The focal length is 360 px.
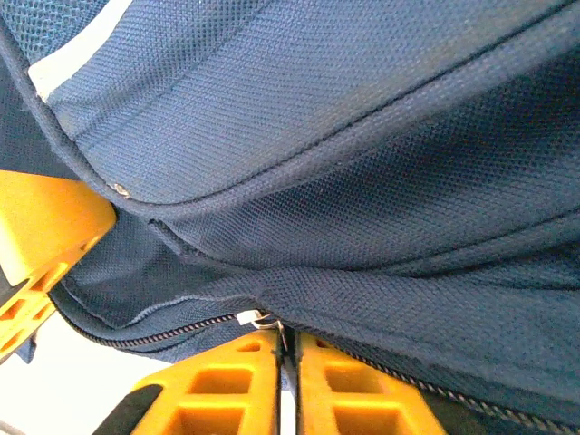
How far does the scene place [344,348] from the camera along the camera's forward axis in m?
0.073

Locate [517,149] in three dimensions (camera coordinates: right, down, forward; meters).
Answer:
(0.040, -0.011, 0.061)

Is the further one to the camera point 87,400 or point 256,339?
point 87,400

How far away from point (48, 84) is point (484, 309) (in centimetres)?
10.9

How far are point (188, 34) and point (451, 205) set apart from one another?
2.37 inches

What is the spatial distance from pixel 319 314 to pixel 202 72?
55mm

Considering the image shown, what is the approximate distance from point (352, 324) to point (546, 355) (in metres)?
0.031

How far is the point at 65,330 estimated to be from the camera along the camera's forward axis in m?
0.199

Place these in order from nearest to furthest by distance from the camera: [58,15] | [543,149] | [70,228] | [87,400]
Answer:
[543,149], [58,15], [70,228], [87,400]

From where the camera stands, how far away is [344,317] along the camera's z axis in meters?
0.071

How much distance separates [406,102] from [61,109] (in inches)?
3.28

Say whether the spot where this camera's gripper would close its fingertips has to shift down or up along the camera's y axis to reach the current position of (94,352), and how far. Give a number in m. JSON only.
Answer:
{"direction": "down", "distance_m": 0.041}

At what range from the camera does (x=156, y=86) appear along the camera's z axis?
77 millimetres

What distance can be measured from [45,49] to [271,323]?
0.087 metres

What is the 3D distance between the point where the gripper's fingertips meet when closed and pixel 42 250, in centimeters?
7.2

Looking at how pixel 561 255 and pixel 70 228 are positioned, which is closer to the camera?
pixel 561 255

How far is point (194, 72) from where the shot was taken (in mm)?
73

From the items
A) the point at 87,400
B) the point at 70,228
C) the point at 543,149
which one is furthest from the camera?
the point at 87,400

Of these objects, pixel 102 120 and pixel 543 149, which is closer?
pixel 543 149

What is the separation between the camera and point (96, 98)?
8.3 centimetres

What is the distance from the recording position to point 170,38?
7.1 cm

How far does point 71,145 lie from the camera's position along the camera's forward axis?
9.4 centimetres

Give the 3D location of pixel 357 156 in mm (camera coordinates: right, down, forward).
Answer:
(13, -11, 66)

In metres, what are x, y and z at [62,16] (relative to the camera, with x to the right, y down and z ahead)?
(-0.052, -0.046, 0.082)

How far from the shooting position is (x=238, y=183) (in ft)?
0.248

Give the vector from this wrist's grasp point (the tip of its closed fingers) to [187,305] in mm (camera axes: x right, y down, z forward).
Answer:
(-31, -7, 12)

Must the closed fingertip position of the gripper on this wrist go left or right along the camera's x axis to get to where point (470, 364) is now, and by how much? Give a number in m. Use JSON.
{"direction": "right", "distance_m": 0.030}
